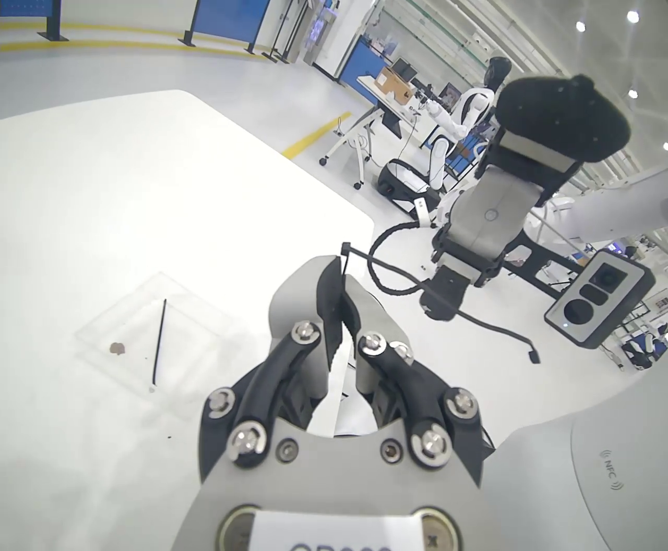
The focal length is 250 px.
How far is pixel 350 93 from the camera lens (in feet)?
18.194

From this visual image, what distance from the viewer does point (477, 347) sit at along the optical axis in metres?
1.959

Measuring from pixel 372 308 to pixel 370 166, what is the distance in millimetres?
3354

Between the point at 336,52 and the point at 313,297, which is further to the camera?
the point at 336,52

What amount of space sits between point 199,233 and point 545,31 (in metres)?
6.300

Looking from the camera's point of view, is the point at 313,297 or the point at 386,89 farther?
the point at 386,89

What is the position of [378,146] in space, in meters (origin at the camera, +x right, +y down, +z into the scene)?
(0.577, -1.978, 3.795)

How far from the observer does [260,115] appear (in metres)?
2.409

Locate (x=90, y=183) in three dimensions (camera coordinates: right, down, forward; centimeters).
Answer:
(-33.4, -12.3, 31.2)

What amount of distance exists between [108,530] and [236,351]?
17.1cm

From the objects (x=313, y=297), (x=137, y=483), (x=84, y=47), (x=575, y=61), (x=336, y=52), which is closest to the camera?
(x=313, y=297)

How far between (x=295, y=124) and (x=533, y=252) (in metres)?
3.065

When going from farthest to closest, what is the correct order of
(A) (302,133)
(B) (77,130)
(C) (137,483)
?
1. (A) (302,133)
2. (B) (77,130)
3. (C) (137,483)

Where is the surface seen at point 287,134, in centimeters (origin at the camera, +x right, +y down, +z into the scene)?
(-53.5, -142.1, 246.7)

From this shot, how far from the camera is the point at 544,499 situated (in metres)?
0.255

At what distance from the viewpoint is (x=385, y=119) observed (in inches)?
82.14

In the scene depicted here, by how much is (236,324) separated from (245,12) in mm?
4470

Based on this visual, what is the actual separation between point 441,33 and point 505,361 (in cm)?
585.5

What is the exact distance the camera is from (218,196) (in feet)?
1.420

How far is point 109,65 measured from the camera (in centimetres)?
160.4

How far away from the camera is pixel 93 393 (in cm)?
19.9

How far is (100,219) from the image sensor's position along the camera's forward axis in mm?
292

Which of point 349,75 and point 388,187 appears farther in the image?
point 349,75
